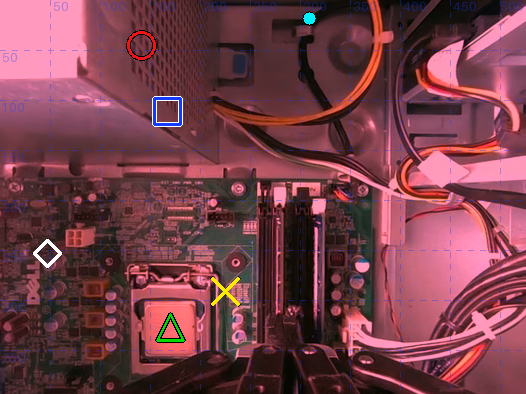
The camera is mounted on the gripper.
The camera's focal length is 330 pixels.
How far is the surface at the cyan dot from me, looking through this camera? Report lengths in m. I'd estimate 0.199 meters.
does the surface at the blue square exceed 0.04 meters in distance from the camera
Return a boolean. True
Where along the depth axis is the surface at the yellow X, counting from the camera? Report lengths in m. 0.192 meters from the camera.
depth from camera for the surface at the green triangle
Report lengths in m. Depth: 0.187 meters.
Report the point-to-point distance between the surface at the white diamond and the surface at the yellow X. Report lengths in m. approx 0.109 meters
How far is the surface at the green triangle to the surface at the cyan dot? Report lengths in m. Roughly 0.203 meters in a straight line.
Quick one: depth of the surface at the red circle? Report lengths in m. Roughly 0.074 meters.
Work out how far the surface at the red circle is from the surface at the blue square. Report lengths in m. Close to 0.022 meters.
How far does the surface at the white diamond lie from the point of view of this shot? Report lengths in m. The camera is 0.192 meters from the surface at the white diamond.
